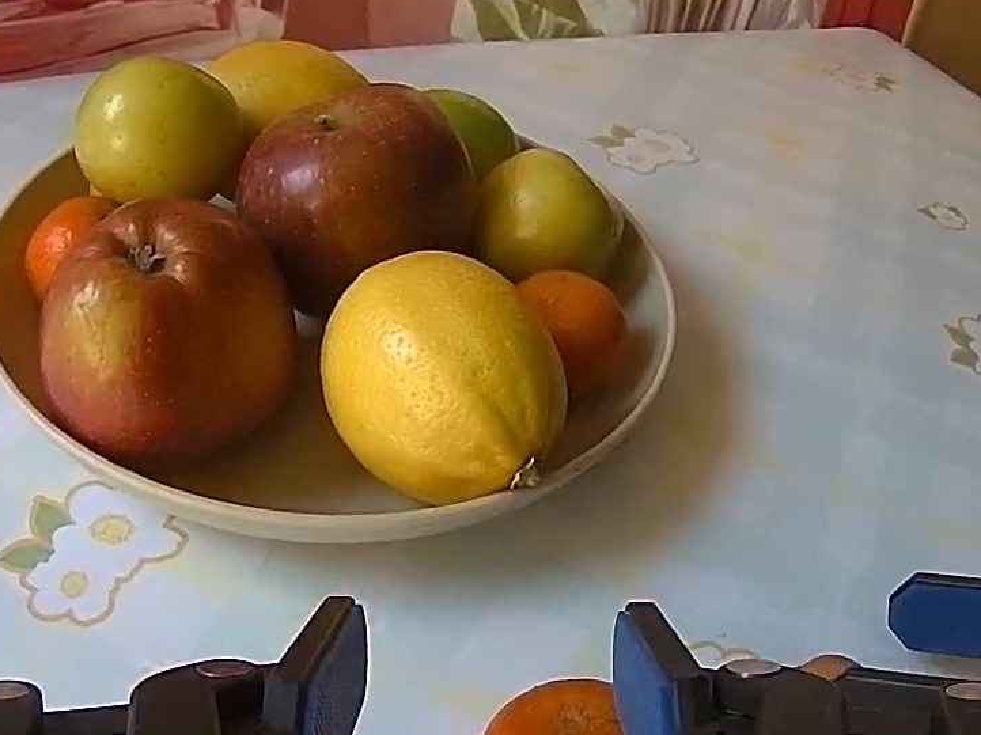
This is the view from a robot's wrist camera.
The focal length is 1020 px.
Someone sees this photo reflected in a mirror. Which half, left or right, should they look at to find the part of the beige bowl @ [288, 484]?
Right
If you cut the picture in two and binned the half with the green apple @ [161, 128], which half, right or left, did you bin?
Left
Where should a robot be, right or left of the beige bowl @ [288, 484], to pull it away from the side edge of the picture it's nearest?
Right
